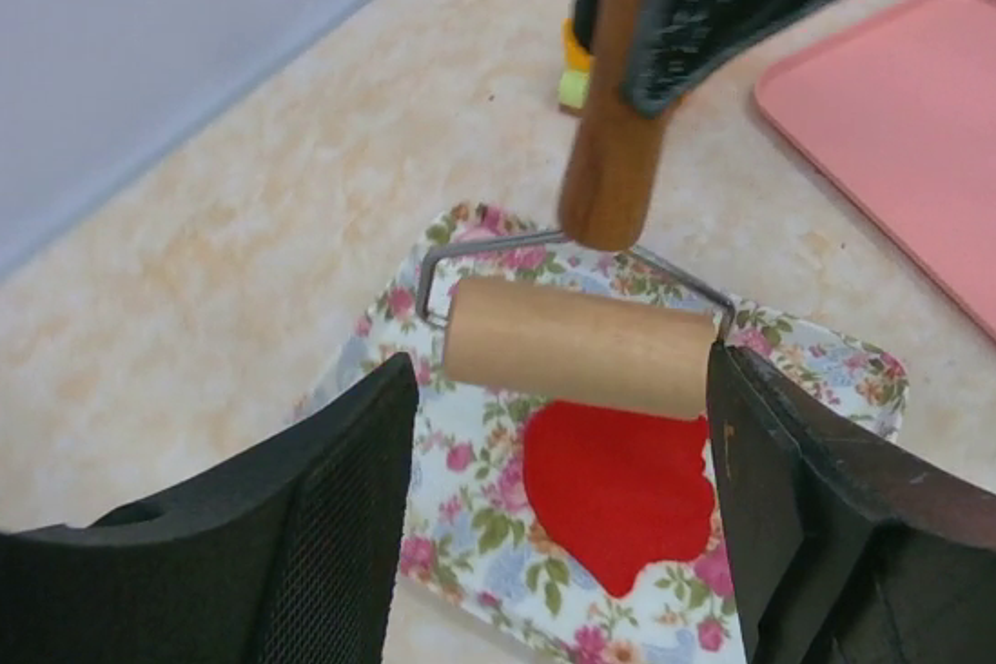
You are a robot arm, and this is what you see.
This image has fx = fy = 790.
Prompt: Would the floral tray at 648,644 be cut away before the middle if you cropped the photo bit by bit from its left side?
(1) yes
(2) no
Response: 2

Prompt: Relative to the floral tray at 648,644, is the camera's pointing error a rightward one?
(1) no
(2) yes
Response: 1

